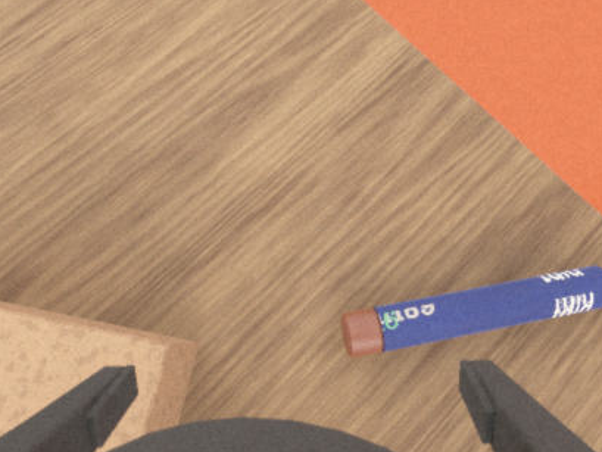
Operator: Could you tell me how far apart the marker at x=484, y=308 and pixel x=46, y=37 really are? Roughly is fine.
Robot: 0.21 m
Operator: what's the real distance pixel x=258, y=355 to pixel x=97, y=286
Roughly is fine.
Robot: 0.07 m
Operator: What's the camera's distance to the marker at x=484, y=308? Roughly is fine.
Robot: 0.16 m
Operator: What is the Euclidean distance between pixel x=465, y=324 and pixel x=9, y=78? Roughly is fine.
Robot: 0.21 m
